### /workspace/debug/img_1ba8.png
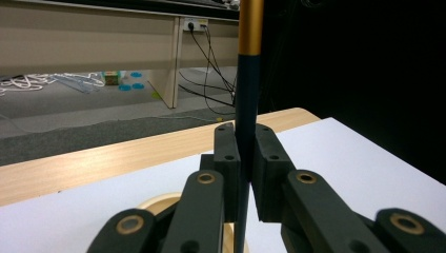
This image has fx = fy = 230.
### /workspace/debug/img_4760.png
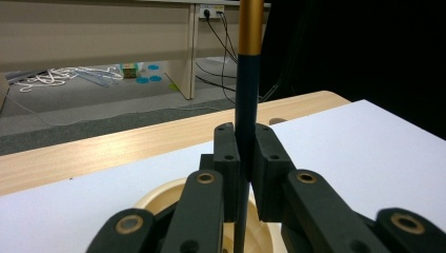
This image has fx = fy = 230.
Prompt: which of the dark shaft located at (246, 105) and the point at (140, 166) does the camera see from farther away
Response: the point at (140, 166)

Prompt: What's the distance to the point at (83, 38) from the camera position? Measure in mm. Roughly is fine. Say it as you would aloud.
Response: one thousand two hundred fifty-three millimetres

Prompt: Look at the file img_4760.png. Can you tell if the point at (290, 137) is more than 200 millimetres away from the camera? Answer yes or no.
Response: yes

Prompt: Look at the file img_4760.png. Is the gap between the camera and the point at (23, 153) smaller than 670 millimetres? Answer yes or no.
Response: yes

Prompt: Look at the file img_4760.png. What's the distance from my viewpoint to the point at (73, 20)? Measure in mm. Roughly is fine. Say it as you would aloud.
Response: one thousand one hundred eighty-three millimetres

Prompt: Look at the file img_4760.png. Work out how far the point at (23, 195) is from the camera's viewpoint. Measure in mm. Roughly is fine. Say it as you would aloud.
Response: two hundred forty-four millimetres

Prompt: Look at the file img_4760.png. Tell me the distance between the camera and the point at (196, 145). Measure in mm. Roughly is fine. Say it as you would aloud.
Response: three hundred forty millimetres

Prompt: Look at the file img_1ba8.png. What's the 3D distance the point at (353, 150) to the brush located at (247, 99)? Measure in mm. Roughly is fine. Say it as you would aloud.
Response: four hundred eighty-two millimetres

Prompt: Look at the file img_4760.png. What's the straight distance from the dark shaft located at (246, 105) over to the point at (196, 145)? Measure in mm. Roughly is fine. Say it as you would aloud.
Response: two hundred fifty-four millimetres

